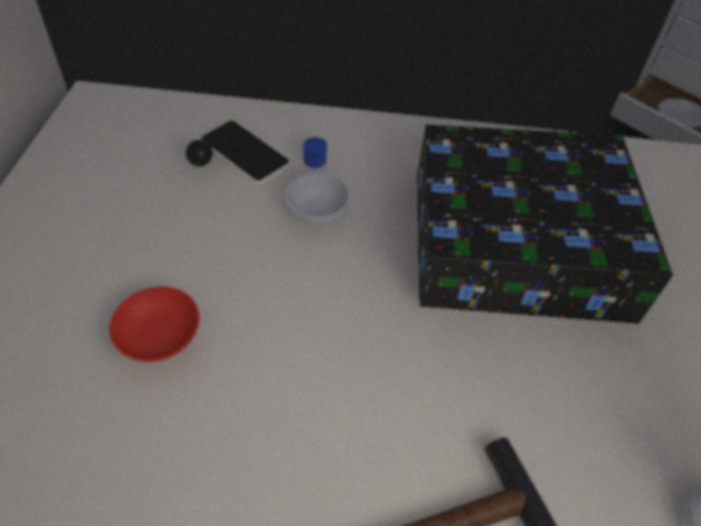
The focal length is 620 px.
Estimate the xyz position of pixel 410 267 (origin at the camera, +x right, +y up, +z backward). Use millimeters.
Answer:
(75, -5, -795)

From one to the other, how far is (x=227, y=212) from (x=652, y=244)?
51.9 cm

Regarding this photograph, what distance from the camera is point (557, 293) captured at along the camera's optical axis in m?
0.720

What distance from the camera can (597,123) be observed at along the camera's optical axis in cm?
198.6

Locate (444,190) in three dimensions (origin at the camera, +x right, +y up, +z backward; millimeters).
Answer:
(111, 86, -751)

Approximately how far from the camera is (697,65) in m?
1.868

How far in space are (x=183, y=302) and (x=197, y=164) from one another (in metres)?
0.247

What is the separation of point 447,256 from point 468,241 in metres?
0.035

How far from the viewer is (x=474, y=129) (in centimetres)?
82.8

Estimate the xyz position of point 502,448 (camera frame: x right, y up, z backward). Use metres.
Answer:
(0.146, -0.180, -0.621)

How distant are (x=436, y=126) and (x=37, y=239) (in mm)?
549

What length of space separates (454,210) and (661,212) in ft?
1.100

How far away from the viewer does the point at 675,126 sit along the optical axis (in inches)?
72.70

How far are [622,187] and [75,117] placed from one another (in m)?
0.799

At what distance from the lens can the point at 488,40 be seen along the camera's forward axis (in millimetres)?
2276

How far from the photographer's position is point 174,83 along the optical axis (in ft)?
6.702

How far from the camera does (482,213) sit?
0.729 meters

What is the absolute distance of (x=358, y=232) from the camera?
829 millimetres
